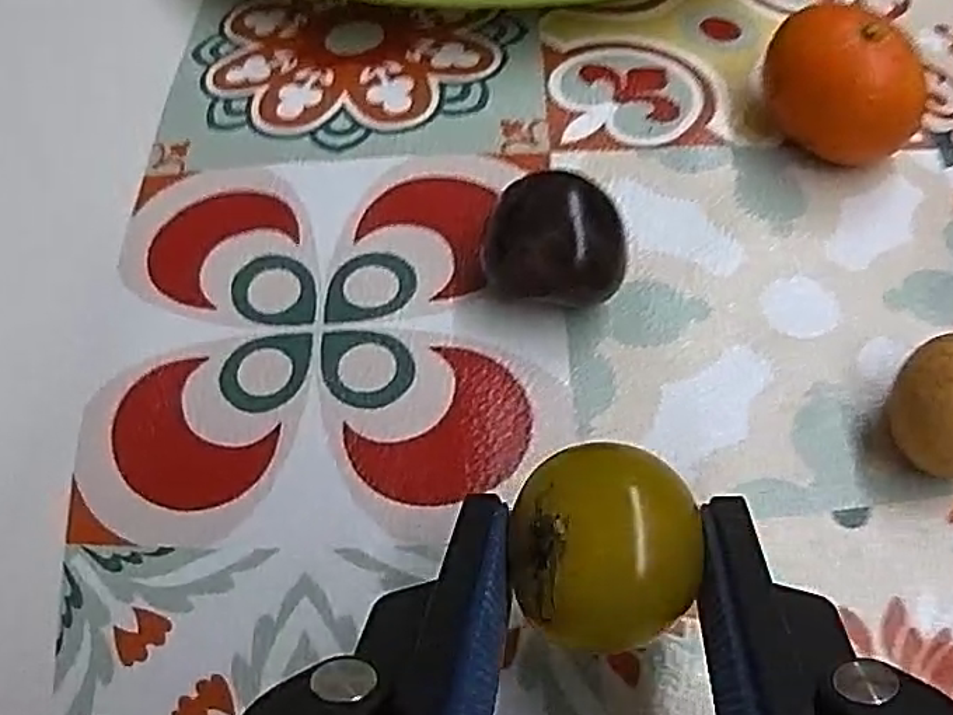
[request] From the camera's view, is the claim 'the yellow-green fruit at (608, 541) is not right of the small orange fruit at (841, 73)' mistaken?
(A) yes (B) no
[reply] (B) no
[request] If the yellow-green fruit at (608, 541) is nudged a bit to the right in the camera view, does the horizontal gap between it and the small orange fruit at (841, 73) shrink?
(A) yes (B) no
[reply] (A) yes
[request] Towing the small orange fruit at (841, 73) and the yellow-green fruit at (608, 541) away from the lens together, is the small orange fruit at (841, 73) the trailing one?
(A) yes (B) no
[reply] (B) no
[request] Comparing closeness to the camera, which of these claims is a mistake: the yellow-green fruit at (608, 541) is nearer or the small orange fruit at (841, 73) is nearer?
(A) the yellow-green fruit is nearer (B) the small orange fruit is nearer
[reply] (B) the small orange fruit is nearer
